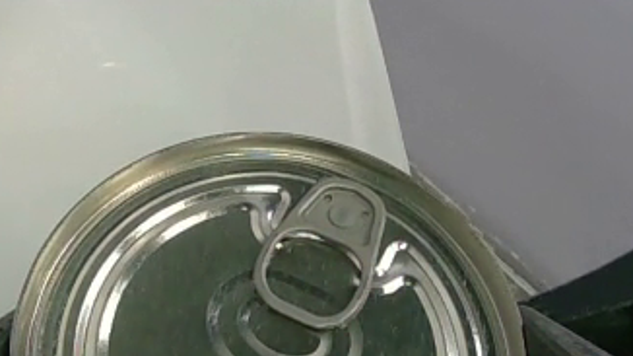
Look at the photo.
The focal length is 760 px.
> How far would the fingers have to move in a straight line to touch the tall can seen at 266,345? Answer in a sentence.
It measures 3.8 cm.
